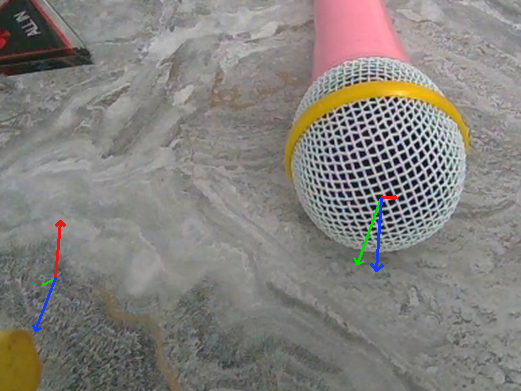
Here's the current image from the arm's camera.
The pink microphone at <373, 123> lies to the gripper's right.
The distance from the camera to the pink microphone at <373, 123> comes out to 135 millimeters.
